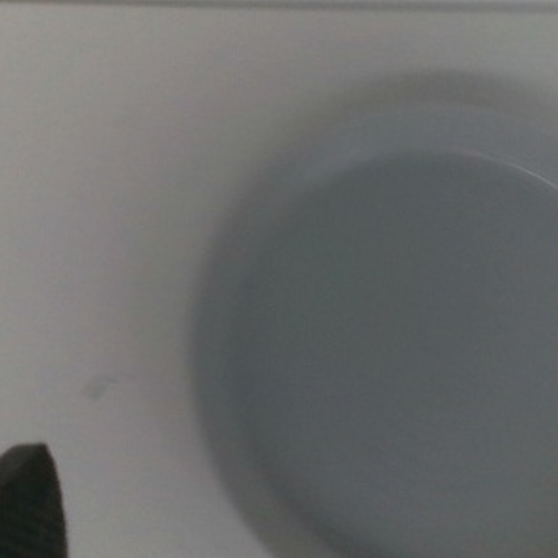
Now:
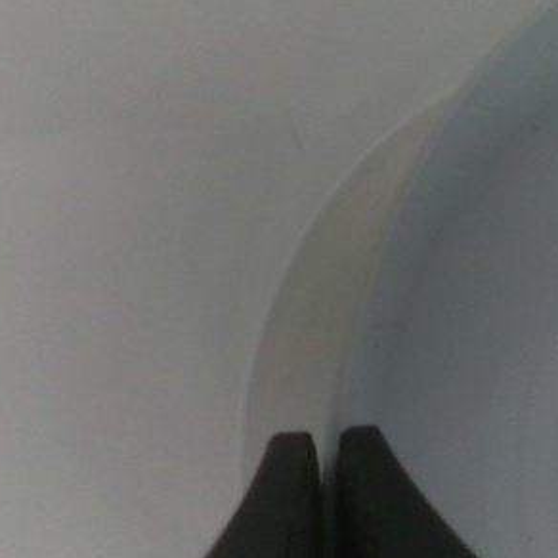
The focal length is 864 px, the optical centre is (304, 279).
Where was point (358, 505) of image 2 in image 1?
on the gripper
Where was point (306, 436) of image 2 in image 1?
on the gripper
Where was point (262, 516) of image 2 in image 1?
on the gripper
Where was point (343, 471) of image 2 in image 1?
on the gripper
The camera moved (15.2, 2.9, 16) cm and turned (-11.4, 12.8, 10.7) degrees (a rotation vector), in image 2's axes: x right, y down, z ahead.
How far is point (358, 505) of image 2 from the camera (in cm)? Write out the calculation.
In image 1: it moves with the camera, so can't triangulate
Estimated depth ≈ 9.4 cm
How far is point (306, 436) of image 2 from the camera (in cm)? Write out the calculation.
In image 1: it moves with the camera, so can't triangulate
Estimated depth ≈ 11.5 cm
